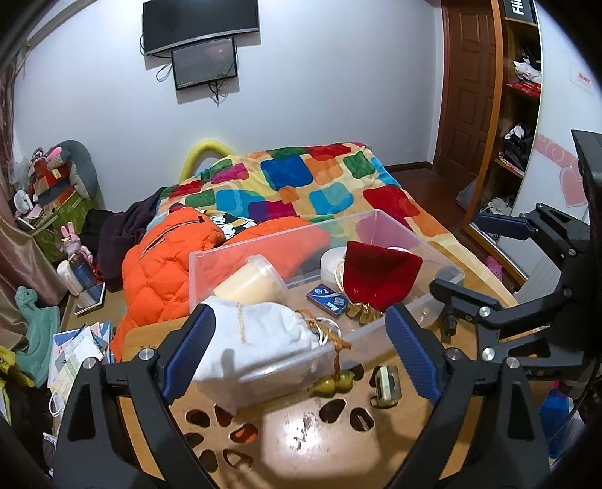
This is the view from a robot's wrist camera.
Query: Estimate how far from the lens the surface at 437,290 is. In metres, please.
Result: 0.134 m
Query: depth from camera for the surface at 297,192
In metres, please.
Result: 0.745 m
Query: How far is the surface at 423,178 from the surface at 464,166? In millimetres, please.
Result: 468 mm
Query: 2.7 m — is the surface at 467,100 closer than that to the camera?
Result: Yes
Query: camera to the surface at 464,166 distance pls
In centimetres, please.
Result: 170.5 cm
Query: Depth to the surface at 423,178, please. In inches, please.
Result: 79.9 in
